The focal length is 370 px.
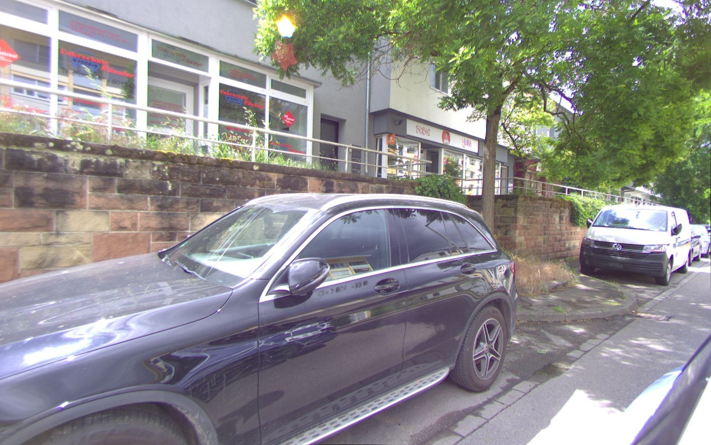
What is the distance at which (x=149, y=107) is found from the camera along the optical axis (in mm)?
3927

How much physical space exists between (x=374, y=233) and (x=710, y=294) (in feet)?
29.5

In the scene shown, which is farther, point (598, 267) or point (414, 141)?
point (414, 141)

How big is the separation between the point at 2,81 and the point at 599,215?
1241 centimetres

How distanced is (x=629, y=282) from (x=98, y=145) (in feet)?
35.4

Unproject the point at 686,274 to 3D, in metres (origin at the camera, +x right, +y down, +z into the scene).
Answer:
(9.64, 1.54, 10.54)

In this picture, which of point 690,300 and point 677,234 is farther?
point 677,234

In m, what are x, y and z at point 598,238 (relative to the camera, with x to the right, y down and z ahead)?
(6.46, 0.50, 9.58)

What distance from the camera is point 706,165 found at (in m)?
25.2

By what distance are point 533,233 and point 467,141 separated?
6124 millimetres

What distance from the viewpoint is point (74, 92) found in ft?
11.4

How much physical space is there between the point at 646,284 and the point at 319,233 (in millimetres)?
9804

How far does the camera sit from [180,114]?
413 cm

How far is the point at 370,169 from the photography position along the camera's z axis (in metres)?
12.0

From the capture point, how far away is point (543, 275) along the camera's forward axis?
6.81 metres

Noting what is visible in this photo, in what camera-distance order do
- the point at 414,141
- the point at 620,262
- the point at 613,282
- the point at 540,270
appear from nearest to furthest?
the point at 540,270, the point at 613,282, the point at 620,262, the point at 414,141

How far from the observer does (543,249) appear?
8974 millimetres

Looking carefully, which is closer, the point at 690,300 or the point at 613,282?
the point at 690,300

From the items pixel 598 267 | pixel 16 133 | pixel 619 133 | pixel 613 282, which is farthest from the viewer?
pixel 598 267

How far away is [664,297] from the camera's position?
7.21 meters

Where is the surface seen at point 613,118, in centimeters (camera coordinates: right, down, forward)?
(407, -148, 569)

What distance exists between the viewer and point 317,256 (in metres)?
3.46

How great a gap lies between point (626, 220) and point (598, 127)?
6888 mm
